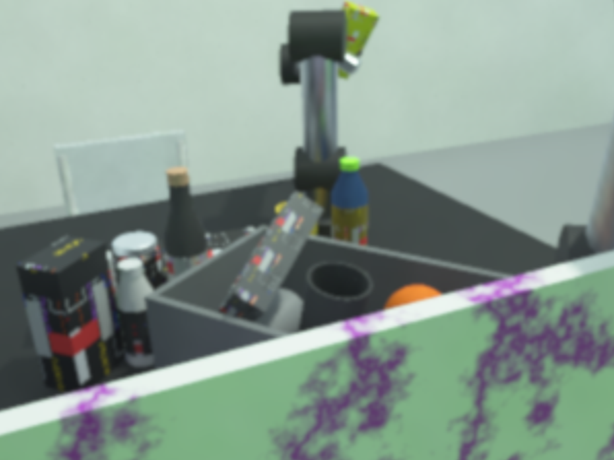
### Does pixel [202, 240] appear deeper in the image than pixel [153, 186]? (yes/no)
no

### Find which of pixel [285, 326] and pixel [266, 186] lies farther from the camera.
pixel [266, 186]

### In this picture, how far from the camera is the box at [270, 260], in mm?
770 mm

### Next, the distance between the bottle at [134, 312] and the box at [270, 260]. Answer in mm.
205 mm

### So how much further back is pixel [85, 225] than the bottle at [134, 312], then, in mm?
512 mm

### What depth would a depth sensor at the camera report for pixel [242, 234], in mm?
1237 mm

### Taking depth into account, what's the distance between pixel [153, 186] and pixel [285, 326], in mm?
1504 mm

